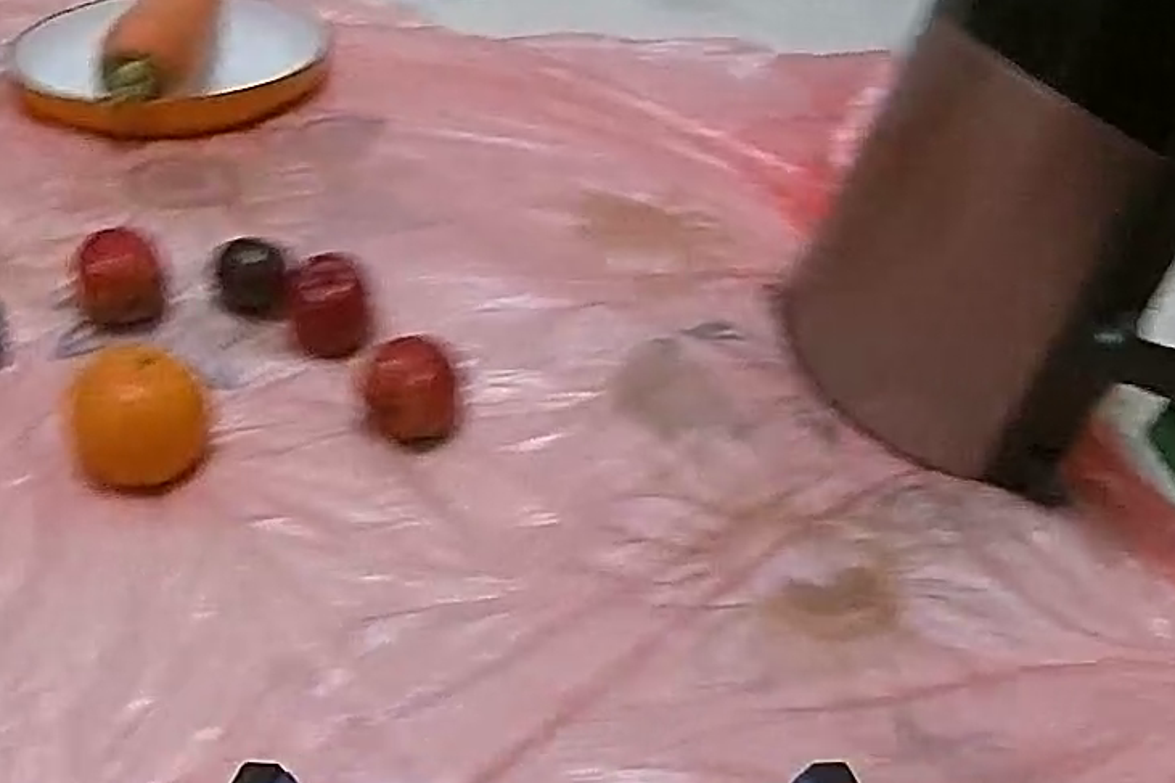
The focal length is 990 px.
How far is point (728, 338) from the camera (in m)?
0.384
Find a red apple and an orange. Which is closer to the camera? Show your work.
Red apple: pixel (410, 383), depth ≈ 29.2 cm
Orange: pixel (132, 405), depth ≈ 26.1 cm
Comparison: 26.1 < 29.2
Answer: orange
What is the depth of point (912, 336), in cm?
35.2
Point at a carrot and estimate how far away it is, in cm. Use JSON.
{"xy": [159, 42], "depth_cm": 39.0}
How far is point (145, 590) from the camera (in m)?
0.248
